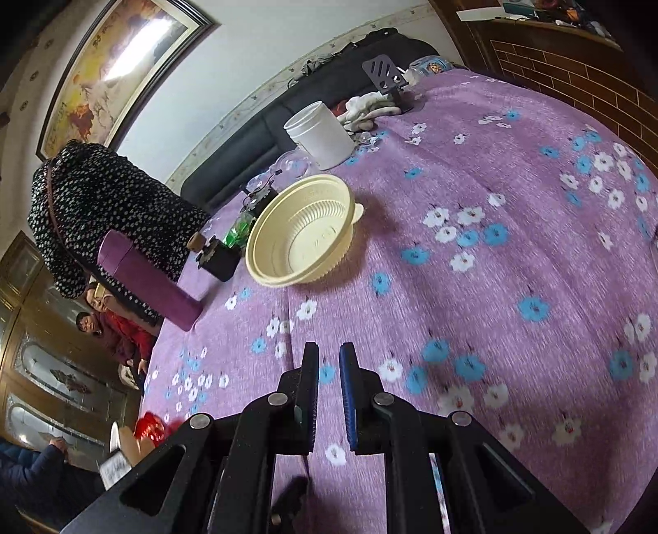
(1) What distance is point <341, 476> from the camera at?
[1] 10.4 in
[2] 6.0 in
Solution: [2] 6.0 in
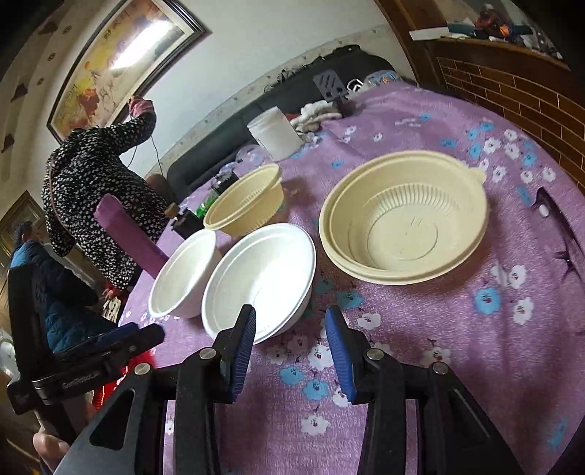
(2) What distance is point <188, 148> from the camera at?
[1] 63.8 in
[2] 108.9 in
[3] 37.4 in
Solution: [1] 63.8 in
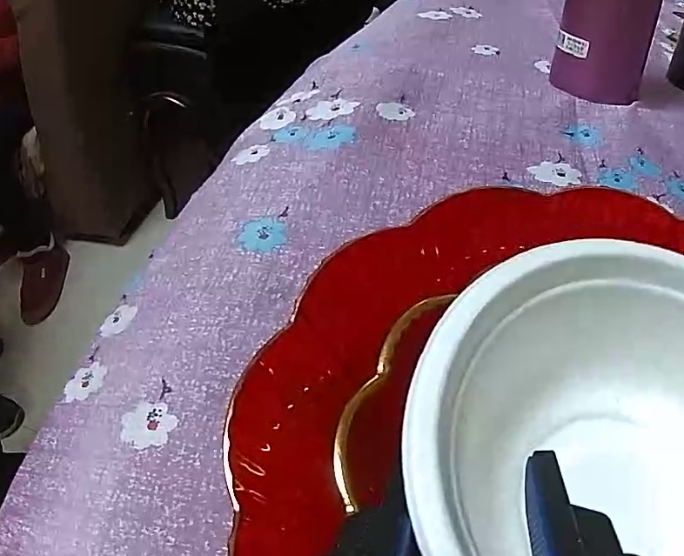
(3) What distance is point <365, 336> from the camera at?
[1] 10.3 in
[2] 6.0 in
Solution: [2] 6.0 in
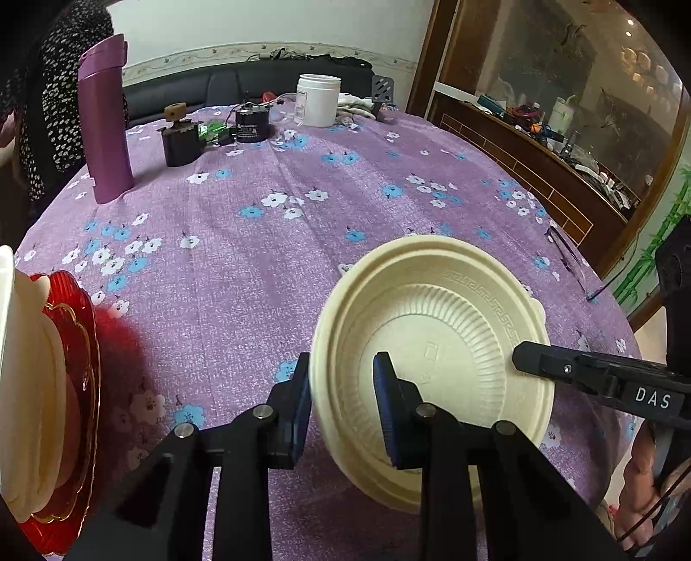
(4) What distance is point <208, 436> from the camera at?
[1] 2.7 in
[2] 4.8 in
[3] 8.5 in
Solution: [1] 2.7 in
